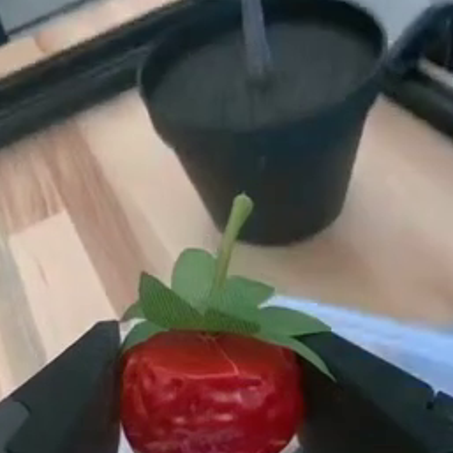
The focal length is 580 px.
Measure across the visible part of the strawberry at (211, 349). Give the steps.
Physical size ≈ 3.5 cm
Edge pixels: (153, 277), (286, 441)
Apparent size = √((286 − 153)² + (441 − 277)²) = 211 px
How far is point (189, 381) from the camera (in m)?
0.087
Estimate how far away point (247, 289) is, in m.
0.101
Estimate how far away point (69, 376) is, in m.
0.080
